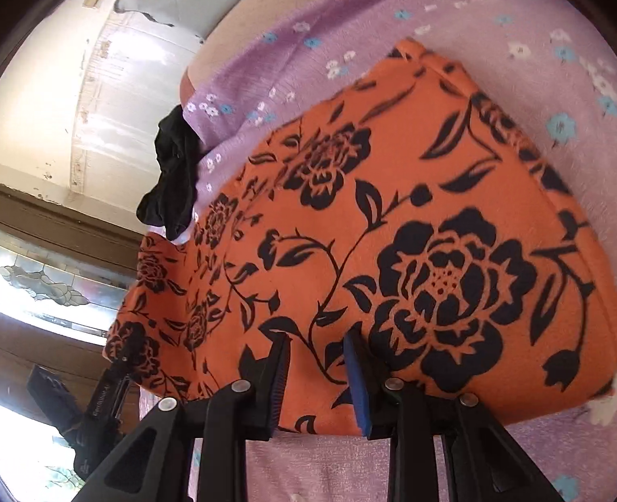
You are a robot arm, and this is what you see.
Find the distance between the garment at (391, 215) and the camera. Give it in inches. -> 4.5 inches.
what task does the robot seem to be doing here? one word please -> folding
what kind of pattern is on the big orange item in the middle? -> it has black flowers with leafy, curling vines.
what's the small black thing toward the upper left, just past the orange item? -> it looks like a crumpled bit of black fabric.
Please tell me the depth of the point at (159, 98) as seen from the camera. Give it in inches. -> 54.6 inches.
